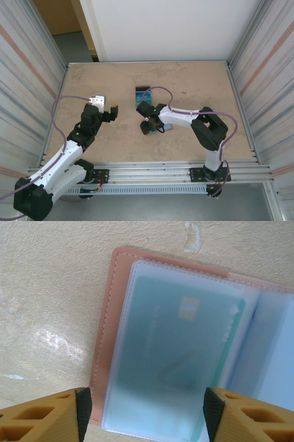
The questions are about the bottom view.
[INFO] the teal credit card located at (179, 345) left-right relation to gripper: Right
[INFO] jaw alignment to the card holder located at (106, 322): 0.022 m left; 0.032 m up
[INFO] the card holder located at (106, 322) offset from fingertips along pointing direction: 0.022 m
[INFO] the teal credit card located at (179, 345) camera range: 0.094 m
